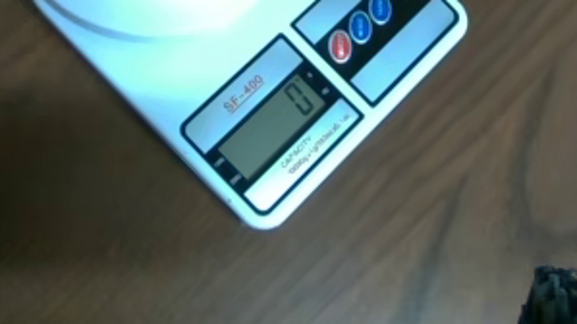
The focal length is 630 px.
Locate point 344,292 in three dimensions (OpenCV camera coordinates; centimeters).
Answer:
(2.4, 5.7, 29.2)

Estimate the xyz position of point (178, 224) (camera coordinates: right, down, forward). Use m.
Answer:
(-0.051, 0.028, 0.290)

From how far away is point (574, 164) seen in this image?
1.041ft

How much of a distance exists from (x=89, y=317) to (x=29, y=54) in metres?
0.130

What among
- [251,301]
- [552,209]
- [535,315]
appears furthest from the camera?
[552,209]

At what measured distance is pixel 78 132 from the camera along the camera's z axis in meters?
0.294

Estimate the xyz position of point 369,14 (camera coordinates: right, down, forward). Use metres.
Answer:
(0.039, -0.072, 0.303)

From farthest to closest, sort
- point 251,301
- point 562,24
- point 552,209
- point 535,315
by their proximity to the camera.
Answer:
1. point 562,24
2. point 552,209
3. point 251,301
4. point 535,315

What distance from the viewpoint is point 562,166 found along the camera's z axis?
1.038 feet

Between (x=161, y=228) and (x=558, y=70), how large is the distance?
0.214m

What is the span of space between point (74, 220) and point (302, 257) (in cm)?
10.6

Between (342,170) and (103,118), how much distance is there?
0.386ft

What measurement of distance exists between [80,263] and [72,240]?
11 mm

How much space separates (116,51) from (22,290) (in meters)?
0.115

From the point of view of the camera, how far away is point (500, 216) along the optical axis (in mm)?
307

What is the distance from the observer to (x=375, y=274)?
29.5 centimetres

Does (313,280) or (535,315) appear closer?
(535,315)

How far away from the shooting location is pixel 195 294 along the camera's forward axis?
284 millimetres

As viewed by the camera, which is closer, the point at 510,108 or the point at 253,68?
the point at 253,68

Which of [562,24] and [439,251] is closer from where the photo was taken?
[439,251]

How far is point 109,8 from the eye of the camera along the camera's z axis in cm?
27.4

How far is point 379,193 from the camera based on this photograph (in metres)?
0.303

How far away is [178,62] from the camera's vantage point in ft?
0.930
